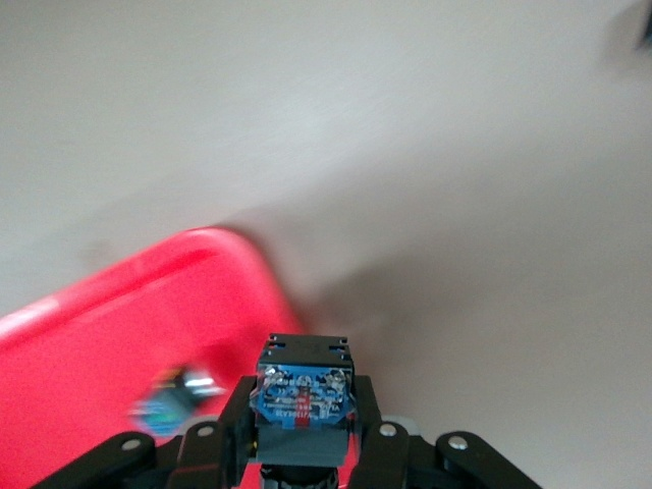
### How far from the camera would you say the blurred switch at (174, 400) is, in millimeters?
272 mm

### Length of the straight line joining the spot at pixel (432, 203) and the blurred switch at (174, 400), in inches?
8.8 in

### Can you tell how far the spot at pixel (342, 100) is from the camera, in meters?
0.257 m

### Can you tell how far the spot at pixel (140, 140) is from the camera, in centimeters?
26.6 cm

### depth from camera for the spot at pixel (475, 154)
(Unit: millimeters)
261 mm

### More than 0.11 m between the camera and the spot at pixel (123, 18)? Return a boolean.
true

